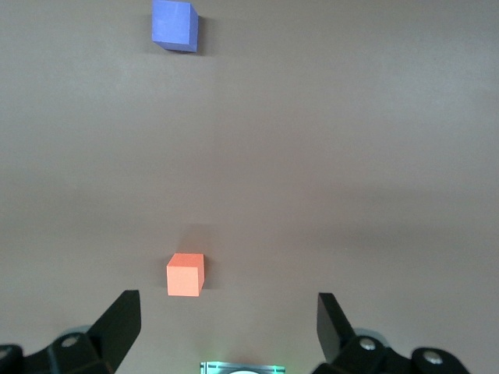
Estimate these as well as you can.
Input: Estimate the true distance between the orange block located at [185, 273] and the purple block located at [172, 25]. I need it in cm.
Output: 43.1 cm
Input: Please identify which of the orange block located at [185, 273] and the purple block located at [172, 25] is nearest the camera.
Output: The purple block
Input: Is the orange block located at [185, 273] more than 10 cm wide, edge to edge?
Output: No
